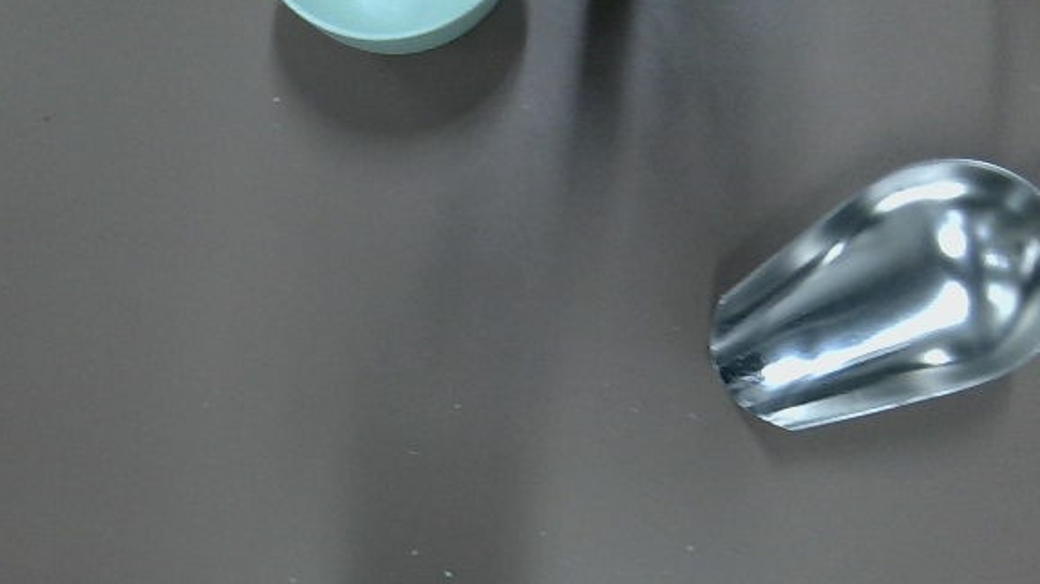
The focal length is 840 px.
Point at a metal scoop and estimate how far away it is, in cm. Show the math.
Position in the image: (905, 301)
Opposite edges: (855, 197), (909, 401)
Size in the image = sqrt((909 - 855)^2 + (401 - 197)^2) = 211 px
True size: about 9.5 cm
Depth = focal length * true size / size in the image = 840 * 9.5 / 211 = 37.8 cm
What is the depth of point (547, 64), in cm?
43.3
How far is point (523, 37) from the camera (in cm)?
43.5
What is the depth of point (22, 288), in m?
0.459
